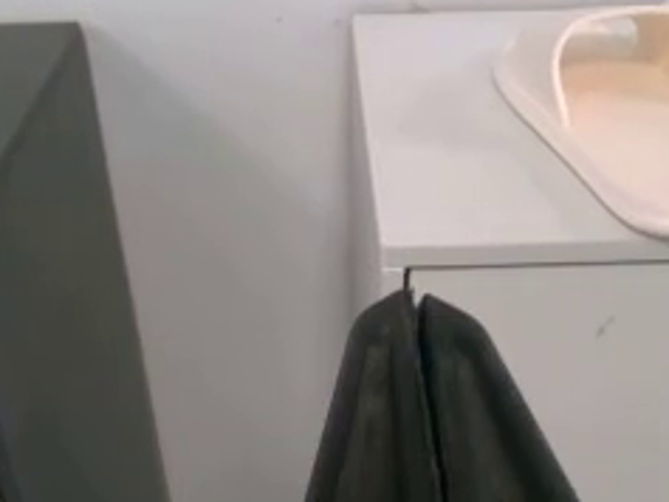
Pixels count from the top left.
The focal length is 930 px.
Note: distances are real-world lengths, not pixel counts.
<question>How far would I have to move to get from the point at (255, 80) to the point at (560, 86) in a straight line? No need to be exact.</question>
<answer>About 28 cm.</answer>
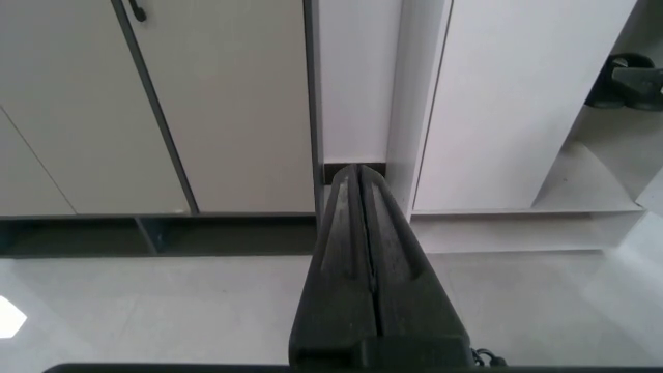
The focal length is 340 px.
<question>How far would I have to move to get from the point at (33, 161) to the point at (427, 54) in a straight line? No need to be exact.</question>
<answer>About 79 cm.</answer>
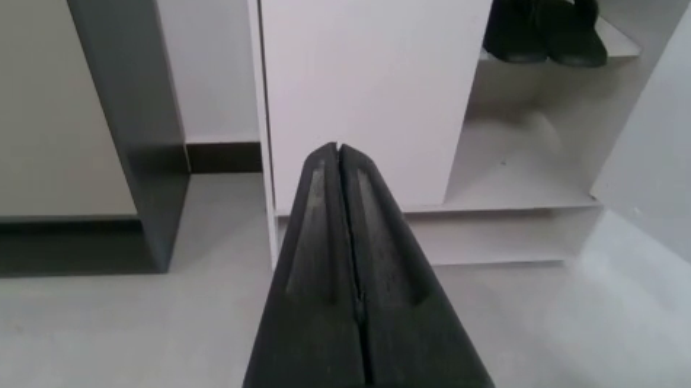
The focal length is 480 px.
<question>How far would I have to move to get from the point at (597, 160) to the point at (237, 77) in a straight line? No need to be exact.</question>
<answer>About 66 cm.</answer>
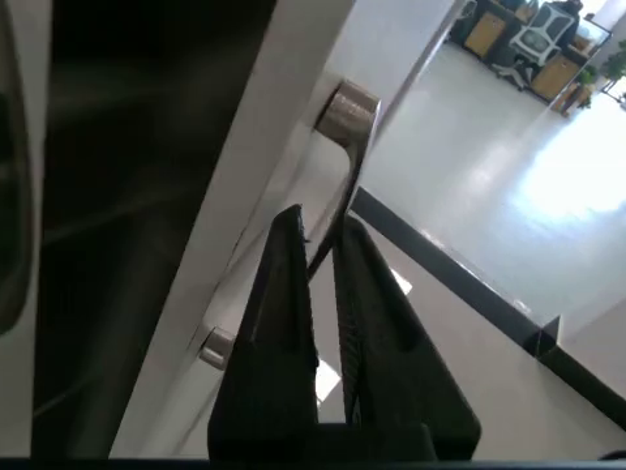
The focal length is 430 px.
<question>How far would I have to move to get from the point at (552, 359) to the point at (488, 337) in a straight line? No need to be exact.</question>
<answer>About 21 cm.</answer>
